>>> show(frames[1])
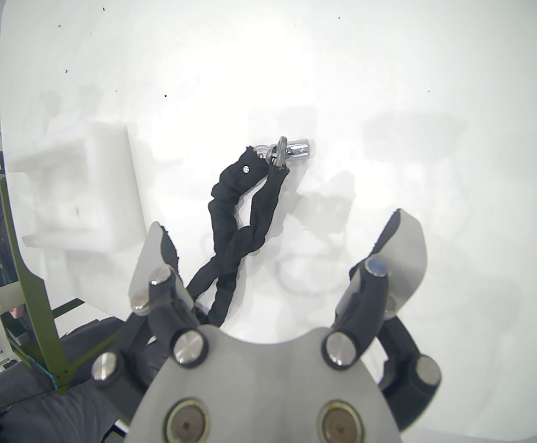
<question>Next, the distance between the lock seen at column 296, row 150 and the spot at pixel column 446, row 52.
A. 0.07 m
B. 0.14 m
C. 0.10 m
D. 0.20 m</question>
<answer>B.</answer>
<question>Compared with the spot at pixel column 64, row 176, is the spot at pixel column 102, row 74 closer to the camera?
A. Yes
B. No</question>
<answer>A.</answer>
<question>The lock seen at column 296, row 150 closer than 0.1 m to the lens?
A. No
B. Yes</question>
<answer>A.</answer>
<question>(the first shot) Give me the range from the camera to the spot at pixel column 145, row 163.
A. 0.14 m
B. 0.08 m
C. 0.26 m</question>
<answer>C.</answer>
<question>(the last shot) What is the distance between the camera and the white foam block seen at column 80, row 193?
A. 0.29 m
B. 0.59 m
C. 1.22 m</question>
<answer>A.</answer>
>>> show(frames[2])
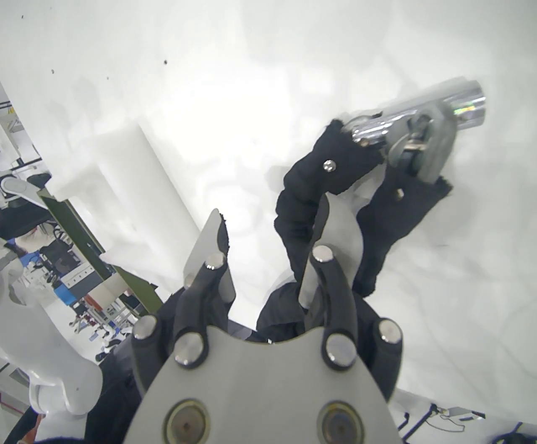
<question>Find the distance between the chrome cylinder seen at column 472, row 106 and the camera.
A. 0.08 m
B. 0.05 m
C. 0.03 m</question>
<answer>A.</answer>
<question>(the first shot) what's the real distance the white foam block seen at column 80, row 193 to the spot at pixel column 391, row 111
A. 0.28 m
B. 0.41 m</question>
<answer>B.</answer>
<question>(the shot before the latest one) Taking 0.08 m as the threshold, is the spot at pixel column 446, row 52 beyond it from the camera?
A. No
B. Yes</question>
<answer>B.</answer>
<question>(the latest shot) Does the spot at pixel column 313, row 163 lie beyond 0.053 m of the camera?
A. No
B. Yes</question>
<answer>B.</answer>
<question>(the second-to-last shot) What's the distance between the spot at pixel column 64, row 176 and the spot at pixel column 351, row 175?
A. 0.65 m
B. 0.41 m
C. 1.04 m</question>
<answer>B.</answer>
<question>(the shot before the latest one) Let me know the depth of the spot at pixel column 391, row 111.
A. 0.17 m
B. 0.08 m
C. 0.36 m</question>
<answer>A.</answer>
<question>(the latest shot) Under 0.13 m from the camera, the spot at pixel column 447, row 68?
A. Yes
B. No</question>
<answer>A.</answer>
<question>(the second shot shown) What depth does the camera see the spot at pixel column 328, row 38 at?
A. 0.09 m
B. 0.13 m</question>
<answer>A.</answer>
